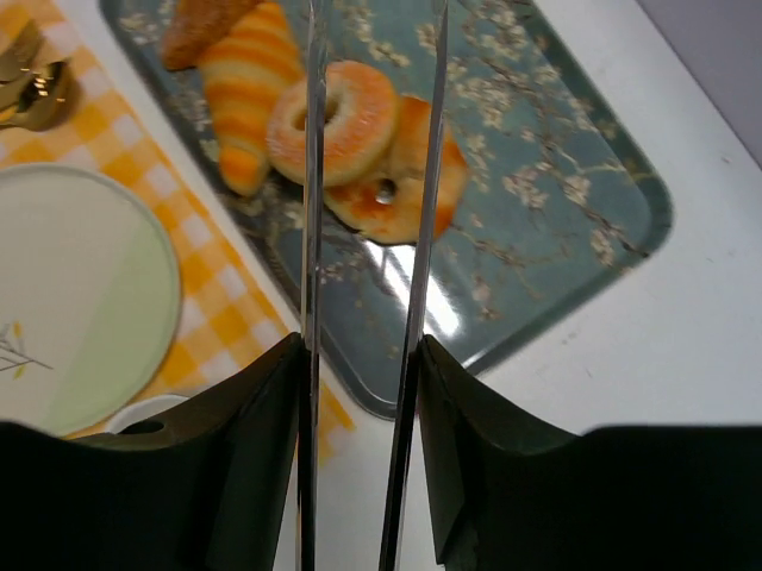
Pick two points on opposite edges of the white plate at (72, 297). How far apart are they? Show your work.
Real span ~ 19.6 cm
Edge pixels: (91, 173), (91, 425)
Span in the image = 425 - 173 = 252 px
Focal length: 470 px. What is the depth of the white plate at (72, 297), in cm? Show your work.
Distance = focal length * real span / span in the image = 470 * 19.6 / 252 = 36.6 cm
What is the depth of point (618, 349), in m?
0.382
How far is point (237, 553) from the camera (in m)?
0.080
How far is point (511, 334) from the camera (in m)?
0.374
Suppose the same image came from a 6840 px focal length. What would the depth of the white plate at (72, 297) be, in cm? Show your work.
Distance = focal length * real span / span in the image = 6840 * 19.6 / 252 = 532.0 cm
